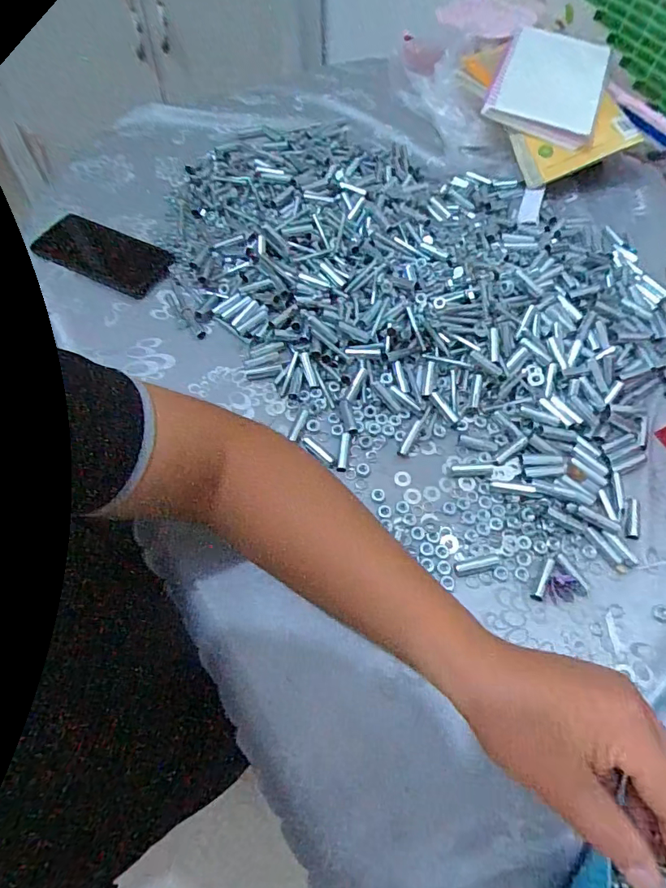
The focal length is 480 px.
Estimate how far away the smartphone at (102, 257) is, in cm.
58.9
